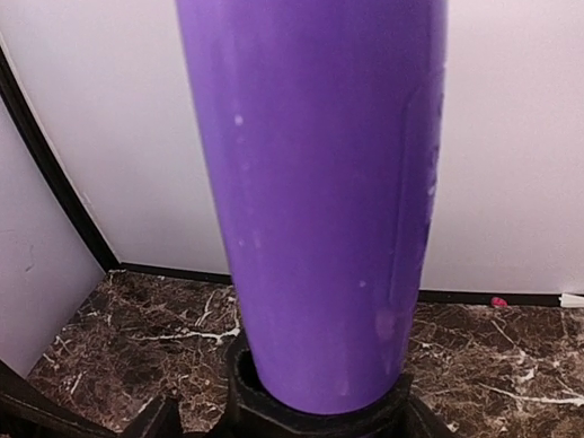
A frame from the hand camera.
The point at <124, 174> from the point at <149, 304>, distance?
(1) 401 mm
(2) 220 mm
2
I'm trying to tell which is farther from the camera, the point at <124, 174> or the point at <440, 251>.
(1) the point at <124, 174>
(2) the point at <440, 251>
1
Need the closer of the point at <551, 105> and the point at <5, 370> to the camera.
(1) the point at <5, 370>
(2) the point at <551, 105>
1
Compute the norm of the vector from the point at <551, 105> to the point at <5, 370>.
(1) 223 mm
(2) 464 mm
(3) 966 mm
2
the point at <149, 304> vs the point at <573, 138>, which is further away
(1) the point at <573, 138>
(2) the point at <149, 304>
2
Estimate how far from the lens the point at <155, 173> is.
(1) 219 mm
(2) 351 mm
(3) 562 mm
3
